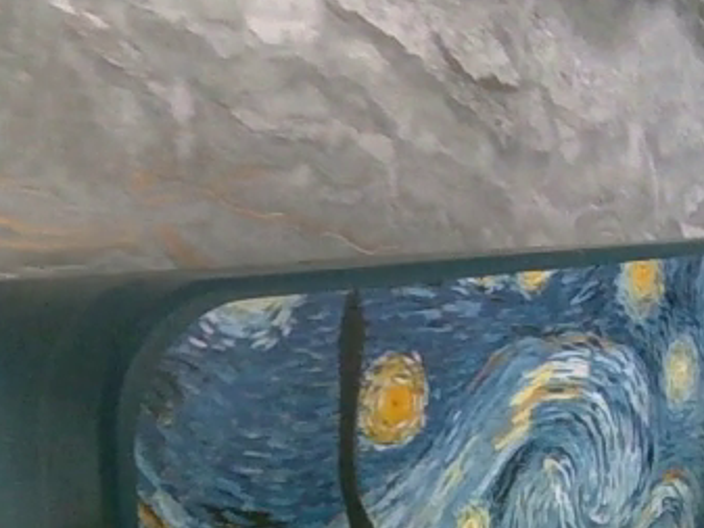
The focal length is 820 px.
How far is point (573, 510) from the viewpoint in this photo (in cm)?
13.8

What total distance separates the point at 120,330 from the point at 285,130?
11.3 centimetres

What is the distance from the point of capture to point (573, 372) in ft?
0.446

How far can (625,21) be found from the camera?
30.5cm

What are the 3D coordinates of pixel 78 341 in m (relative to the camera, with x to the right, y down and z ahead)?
(-0.030, 0.009, 0.089)

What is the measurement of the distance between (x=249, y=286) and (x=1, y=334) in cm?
3.9

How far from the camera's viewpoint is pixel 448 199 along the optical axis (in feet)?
0.766

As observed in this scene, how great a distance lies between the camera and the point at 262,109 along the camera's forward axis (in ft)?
0.609

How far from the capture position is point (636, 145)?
0.312m

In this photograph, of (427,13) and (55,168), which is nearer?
(55,168)

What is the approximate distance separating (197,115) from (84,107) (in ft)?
0.085

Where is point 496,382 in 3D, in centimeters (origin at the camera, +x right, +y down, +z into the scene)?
(2.1, 1.7, 12.1)

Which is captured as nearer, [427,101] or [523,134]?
[427,101]

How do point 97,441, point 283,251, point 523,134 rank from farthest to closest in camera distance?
point 523,134
point 283,251
point 97,441

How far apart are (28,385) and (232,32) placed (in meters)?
0.108

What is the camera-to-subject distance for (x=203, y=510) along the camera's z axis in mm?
86

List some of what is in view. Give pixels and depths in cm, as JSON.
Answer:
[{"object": "tin", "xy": [458, 414], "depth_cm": 11.5}]

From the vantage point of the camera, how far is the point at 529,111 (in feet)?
0.858
